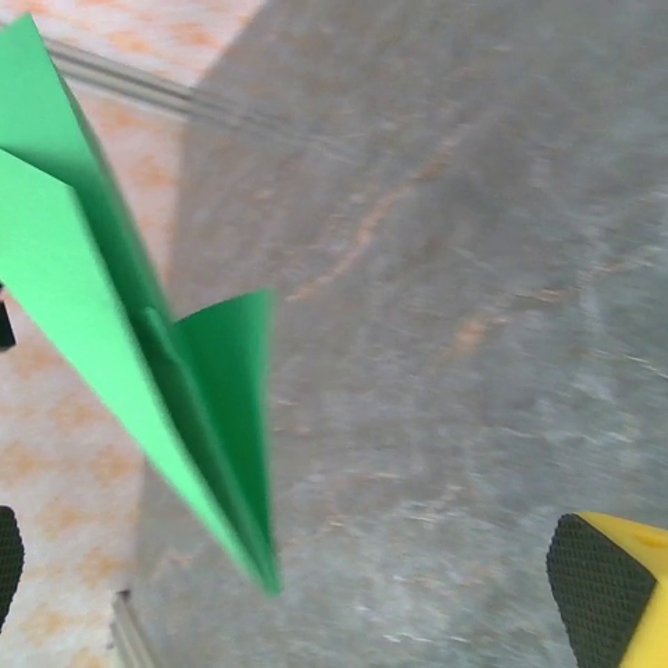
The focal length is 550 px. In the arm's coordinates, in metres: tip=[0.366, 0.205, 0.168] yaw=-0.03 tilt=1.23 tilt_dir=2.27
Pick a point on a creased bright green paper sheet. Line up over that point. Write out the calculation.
Creased bright green paper sheet: pixel (50, 228)
Going straight down, the gripper lands: right of the image
Error right in the image ≈ -0.071 m
Error up in the image ≈ 0.083 m
Image right, in the arm's axes = (cos(yaw), sin(yaw)) = (cos(-0.03), sin(-0.03)) = (1.000, -0.030)
Image up, in the arm's axes = (-sin(yaw), cos(yaw)) = (0.030, 1.000)
Move = error right × image right + error up × image up = -0.071 × (1.000, -0.030) + 0.083 × (0.030, 1.000) = (-0.069, 0.085) m
New position = tip + move = (0.366, 0.205) + (-0.069, 0.085) = (0.297, 0.290) m
Distance to move = √((-0.069)² + 0.085²) = 0.109 m
Lined up before the move (within 0.02 m)? 0.109 ≥ 0.02, so no
